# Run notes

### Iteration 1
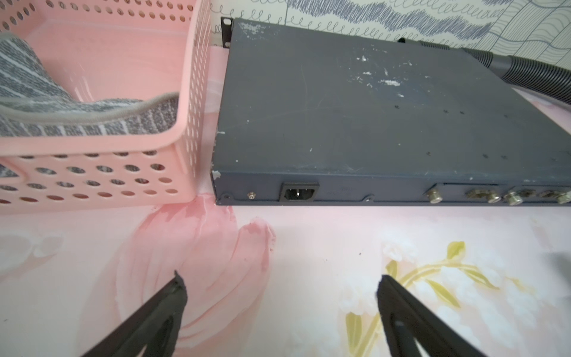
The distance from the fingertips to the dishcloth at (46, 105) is 25.5 centimeters.
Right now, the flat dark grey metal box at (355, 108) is 19.1 centimeters from the gripper tips.

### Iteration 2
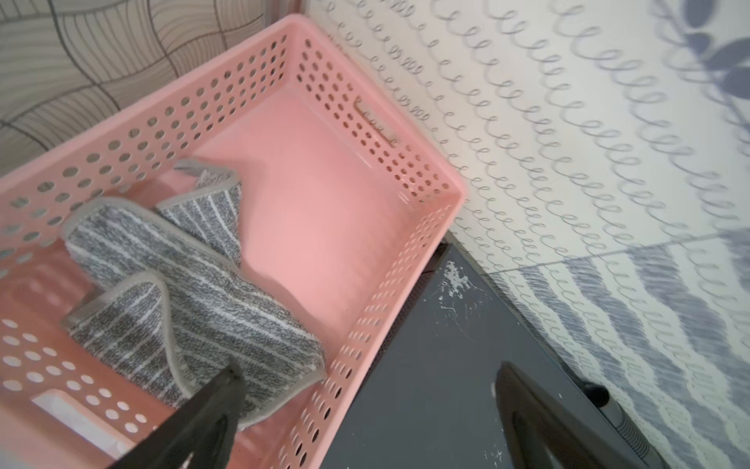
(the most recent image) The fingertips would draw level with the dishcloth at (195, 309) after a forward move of 10.5 centimeters.
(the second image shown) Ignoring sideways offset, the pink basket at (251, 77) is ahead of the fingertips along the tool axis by 23.8 centimeters.
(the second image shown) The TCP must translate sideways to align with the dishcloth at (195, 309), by 14.7 centimeters to the left.
